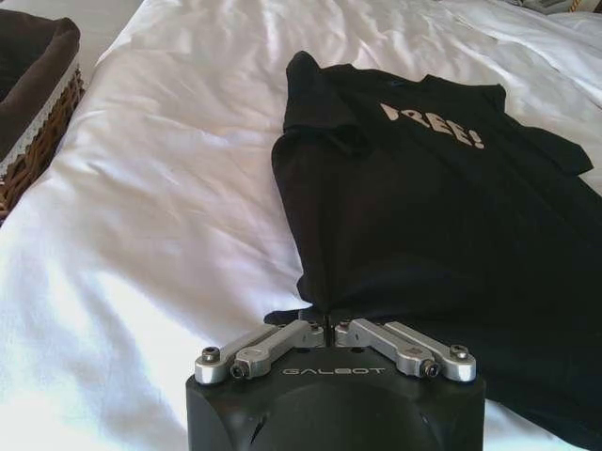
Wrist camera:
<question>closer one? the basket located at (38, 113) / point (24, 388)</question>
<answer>Point (24, 388)</answer>
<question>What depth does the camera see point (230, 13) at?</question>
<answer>30.6 inches</answer>
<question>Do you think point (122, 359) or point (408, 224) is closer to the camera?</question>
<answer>Point (122, 359)</answer>
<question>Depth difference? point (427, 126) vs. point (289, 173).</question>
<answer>5.8 inches</answer>
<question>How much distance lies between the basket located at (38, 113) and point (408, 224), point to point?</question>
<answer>15.2 inches</answer>
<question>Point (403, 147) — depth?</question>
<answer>18.9 inches</answer>
